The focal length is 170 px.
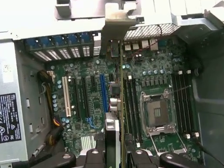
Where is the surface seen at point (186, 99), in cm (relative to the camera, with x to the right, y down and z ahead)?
(17.3, 3.7, 40.2)

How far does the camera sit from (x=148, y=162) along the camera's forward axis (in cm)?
9.6

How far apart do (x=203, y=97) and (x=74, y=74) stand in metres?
0.29

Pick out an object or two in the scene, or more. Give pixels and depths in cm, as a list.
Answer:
- gpu (112, 141): 13.3 cm

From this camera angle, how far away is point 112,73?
384mm

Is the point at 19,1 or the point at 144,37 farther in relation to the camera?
the point at 19,1

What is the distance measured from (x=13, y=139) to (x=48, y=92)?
0.461ft

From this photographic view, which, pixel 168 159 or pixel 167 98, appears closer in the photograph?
pixel 168 159

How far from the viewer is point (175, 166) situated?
0.09m

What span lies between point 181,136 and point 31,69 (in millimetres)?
349

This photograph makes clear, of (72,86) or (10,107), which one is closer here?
(10,107)

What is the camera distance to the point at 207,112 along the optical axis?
1.210 ft

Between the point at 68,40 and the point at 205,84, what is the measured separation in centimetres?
29.2

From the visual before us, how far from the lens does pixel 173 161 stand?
0.10 meters

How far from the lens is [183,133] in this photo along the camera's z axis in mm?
393

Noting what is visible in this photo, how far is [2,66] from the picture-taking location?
0.22 m

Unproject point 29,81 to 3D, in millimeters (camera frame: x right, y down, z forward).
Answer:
(-133, -4, 270)

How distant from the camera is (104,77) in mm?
382
